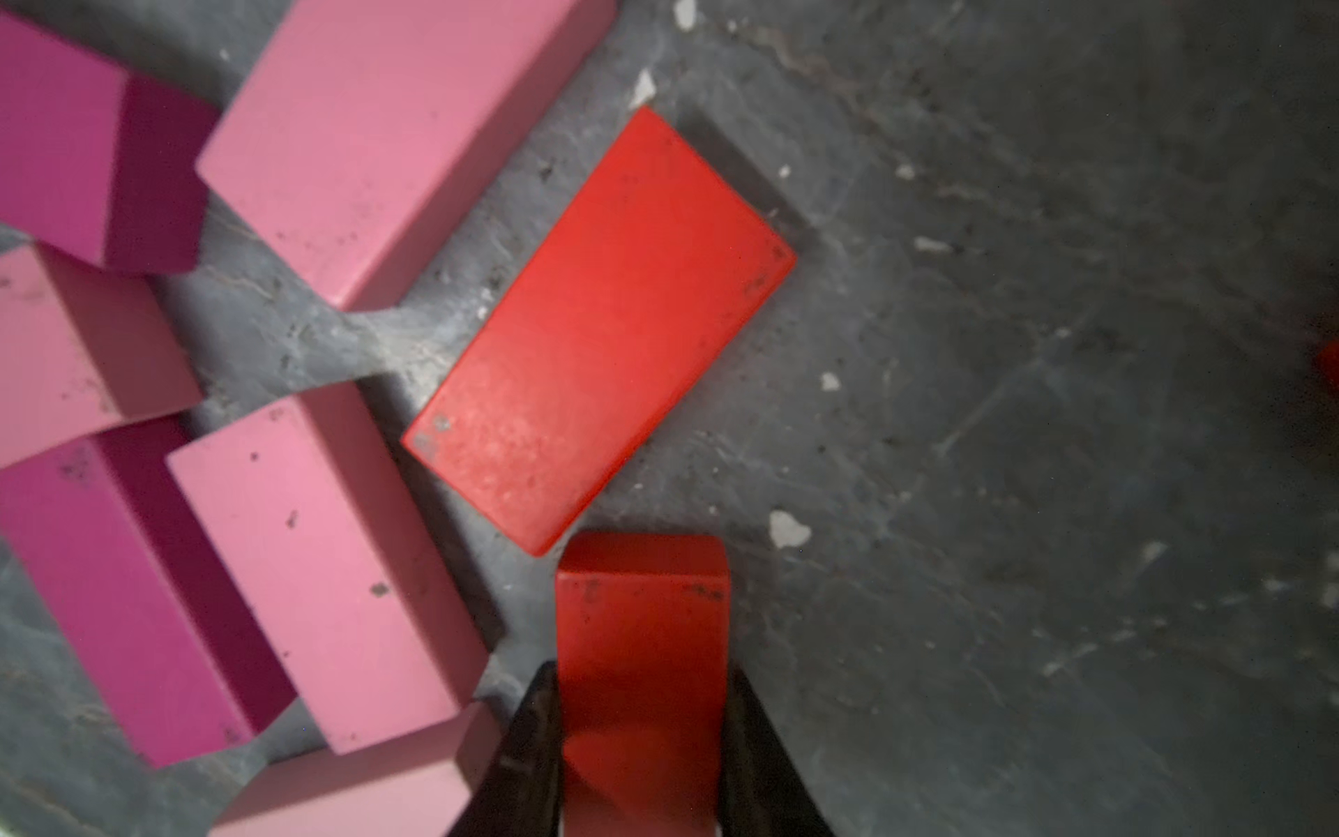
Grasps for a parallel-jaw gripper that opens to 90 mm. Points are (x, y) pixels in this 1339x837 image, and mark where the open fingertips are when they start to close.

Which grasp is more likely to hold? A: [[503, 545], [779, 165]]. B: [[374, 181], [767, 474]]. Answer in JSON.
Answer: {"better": "A", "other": "blocked"}

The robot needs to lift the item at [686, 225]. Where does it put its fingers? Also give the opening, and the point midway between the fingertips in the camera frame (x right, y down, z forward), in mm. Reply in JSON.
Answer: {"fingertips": [[557, 575], [677, 89]], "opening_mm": 84, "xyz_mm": [-6, -10, 84]}

